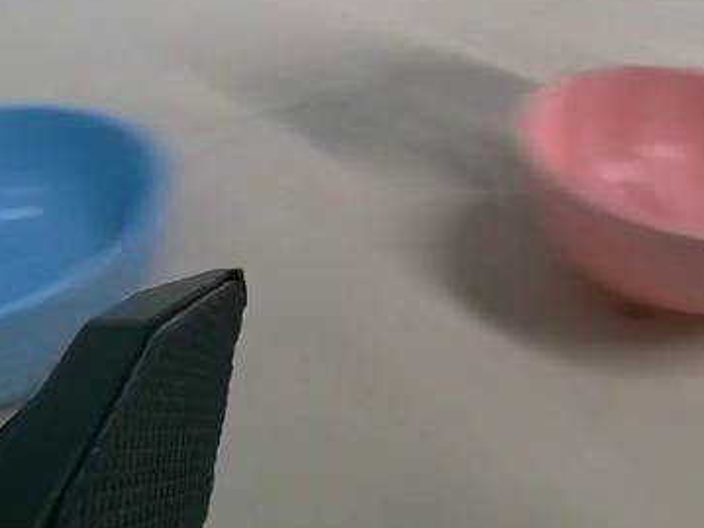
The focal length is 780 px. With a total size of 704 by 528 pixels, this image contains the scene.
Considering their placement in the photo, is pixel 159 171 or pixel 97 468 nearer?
pixel 97 468

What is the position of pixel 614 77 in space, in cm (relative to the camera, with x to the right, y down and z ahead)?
(11.0, -7.8, 31.2)

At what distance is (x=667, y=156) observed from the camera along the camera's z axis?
31.7 cm

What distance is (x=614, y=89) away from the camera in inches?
12.33

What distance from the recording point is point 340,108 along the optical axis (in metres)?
0.414

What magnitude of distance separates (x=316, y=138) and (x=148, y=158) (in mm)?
122

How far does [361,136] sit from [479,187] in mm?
75

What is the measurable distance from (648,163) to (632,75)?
0.038 metres

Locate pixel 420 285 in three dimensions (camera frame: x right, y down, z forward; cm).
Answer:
(2.6, 0.8, 29.0)

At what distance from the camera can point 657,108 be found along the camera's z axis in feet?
1.039

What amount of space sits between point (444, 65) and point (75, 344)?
0.408 m

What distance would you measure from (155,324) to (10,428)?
0.053 ft

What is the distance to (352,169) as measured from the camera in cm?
36.2

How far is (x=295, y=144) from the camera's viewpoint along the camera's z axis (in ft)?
1.257

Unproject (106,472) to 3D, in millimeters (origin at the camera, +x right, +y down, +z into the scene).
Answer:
(-20, 17, 66)

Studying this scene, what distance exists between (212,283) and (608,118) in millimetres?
260

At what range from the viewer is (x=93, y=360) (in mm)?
74

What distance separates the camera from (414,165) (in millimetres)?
363

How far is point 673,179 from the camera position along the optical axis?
1.025ft
